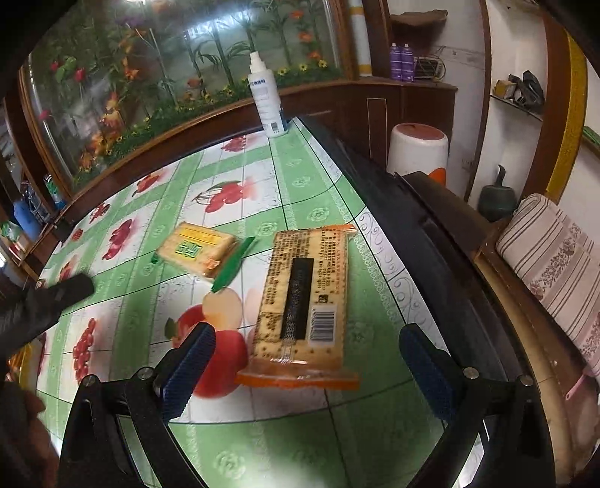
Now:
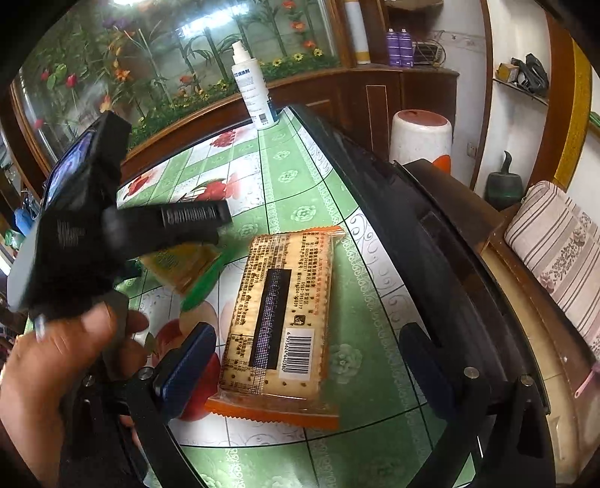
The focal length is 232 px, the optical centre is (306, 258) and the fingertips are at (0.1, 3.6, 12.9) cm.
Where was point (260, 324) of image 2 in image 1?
[288, 302]
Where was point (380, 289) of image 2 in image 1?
[386, 275]
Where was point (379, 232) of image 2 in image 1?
[384, 228]
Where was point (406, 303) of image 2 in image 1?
[408, 284]
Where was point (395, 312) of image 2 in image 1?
[400, 293]
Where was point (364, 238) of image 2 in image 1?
[371, 232]
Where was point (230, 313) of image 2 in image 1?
[257, 297]
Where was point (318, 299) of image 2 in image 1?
[338, 282]
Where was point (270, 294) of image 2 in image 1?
[296, 278]
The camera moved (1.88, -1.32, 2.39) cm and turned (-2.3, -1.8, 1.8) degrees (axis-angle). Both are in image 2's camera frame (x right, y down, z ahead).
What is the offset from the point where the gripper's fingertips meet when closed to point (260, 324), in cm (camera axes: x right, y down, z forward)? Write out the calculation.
Same point in image 1: (288, 302)
Lens distortion: small
With the camera's turn undone = (288, 302) rotated by (2.3, 1.8, -1.8) degrees = (297, 293)
Parallax in x = 297 − 260 = 37 px
Pixels from centre = 297 − 306 = -9 px
Depth = (focal length × move right − pixels from centre × move ahead) ÷ parallax = (232 × 1.88 − (-9) × 2.39) ÷ 37 = (436.16 − (-21.51)) ÷ 37 = 457.67 ÷ 37 = 12.4 cm
Right of the camera ≈ -2.6 cm
Down from the camera ≈ 3.7 cm
From the fingertips = (right, down, depth) − fingertips = (-2.6, 3.7, 12.4) − (0.1, 3.6, 12.9) = (-2.7, 0.1, -0.5) cm
Between the fingers? maybe
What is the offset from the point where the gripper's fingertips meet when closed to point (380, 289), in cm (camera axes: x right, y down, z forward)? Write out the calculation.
Same point in image 1: (386, 275)
Lens distortion: small
With the camera's turn undone = (386, 275) rotated by (2.3, 1.8, -1.8) degrees = (394, 263)
Parallax in y = 263 − 289 = -26 px
Pixels from centre = 263 − 258 = 5 px
Depth = (focal length × move down − pixels from centre × move ahead) ÷ parallax = (232 × (-1.32) − 5 × 2.39) ÷ (-26) = (-306.24 − 11.95) ÷ (-26) = -318.19 ÷ (-26) = 12.2 cm
Right of the camera ≈ 4.1 cm
Down from the camera ≈ 1.7 cm
From the fingertips = (right, down, depth) − fingertips = (4.1, 1.7, 12.2) − (0.1, 3.6, 12.9) = (4.0, -1.9, -0.7) cm
Between the fingers? no
